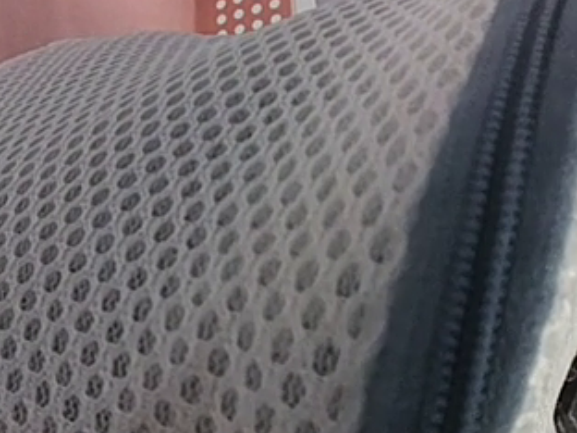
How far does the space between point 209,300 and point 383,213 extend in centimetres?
2.2

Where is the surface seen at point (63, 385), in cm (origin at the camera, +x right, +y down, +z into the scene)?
(-2.8, 2.1, 7.3)

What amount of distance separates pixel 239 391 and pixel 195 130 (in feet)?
0.121

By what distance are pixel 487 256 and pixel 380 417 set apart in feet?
0.064

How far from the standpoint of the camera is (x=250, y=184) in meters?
0.077

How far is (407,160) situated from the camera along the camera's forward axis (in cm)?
6.9

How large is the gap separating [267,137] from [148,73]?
3.3cm

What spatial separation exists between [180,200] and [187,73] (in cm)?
2.7

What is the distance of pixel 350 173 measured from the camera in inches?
2.83

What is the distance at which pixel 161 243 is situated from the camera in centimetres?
7.7

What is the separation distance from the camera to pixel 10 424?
0.242ft

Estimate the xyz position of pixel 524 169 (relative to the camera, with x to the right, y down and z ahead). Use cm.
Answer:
(2.5, -0.5, 6.3)

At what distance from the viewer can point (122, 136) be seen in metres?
0.090

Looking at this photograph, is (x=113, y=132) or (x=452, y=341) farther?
(x=113, y=132)

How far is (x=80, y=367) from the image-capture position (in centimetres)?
7.3

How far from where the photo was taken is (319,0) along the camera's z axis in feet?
2.753

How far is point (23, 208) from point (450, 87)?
6.2 centimetres

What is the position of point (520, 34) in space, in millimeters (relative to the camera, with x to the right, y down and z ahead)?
(28, -23, 72)

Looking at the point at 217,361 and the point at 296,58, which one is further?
the point at 296,58

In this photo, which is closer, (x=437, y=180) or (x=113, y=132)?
(x=437, y=180)

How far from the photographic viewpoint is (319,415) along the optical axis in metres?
0.062
